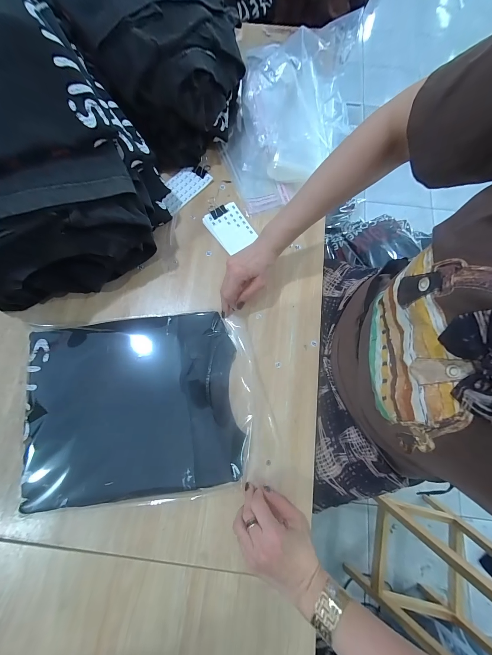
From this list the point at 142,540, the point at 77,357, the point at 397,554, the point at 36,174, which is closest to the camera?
the point at 36,174

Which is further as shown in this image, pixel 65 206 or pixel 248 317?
pixel 248 317

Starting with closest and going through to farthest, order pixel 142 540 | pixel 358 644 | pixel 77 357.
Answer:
pixel 358 644 → pixel 142 540 → pixel 77 357

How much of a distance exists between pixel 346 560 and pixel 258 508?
40.75 inches

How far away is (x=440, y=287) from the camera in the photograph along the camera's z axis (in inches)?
7.38

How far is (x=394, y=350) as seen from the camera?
0.254 m

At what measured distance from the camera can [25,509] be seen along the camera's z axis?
33.4 centimetres

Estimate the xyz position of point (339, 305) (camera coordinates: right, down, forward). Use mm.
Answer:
(163, -37, 438)

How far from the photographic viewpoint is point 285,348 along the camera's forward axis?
0.434m

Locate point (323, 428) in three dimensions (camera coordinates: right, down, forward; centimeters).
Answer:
(12.7, 16.8, 40.1)

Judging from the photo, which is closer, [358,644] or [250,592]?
[358,644]

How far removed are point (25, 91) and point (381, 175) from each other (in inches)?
18.46

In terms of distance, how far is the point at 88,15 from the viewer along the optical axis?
38.0cm

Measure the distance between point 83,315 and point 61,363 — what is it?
9.4cm

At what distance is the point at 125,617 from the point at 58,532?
14.8 cm

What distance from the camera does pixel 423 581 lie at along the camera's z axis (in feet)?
3.111

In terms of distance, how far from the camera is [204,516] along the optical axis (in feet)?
1.151

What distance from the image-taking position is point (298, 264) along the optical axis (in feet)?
1.576

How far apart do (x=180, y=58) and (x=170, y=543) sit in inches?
29.57

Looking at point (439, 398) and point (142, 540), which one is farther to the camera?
point (142, 540)

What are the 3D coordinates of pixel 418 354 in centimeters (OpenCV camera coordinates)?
(14.9, 2.4, 21.5)

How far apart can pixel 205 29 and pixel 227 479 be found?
0.733 metres

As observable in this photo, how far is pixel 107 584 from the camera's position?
0.328 metres
